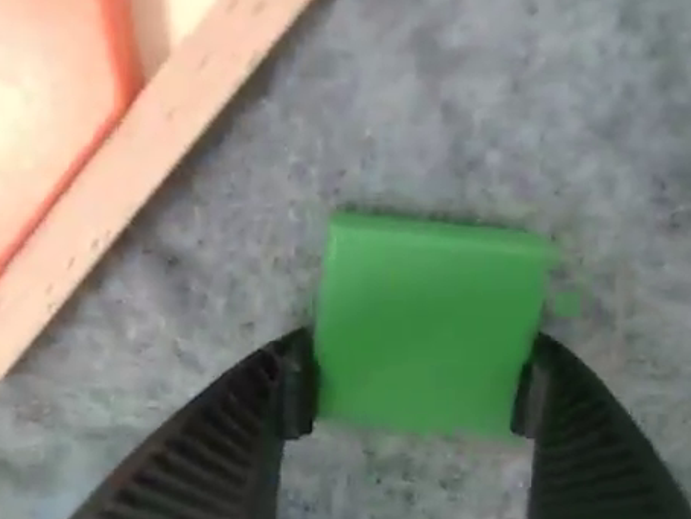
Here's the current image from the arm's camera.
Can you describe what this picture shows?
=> A close-up of a green block between two dark, ridged gripper fingers over a speckled grey surface, with a pale wooden strip and something orange in the upper left corner.
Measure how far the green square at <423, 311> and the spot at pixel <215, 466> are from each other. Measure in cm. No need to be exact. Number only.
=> 4
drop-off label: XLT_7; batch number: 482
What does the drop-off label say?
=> The drop-off label says XLT_7.
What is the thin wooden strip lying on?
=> A speckled grey surface.
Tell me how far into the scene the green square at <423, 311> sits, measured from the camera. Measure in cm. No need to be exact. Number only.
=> 11
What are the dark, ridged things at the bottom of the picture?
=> They are the two fingers of a gripper.
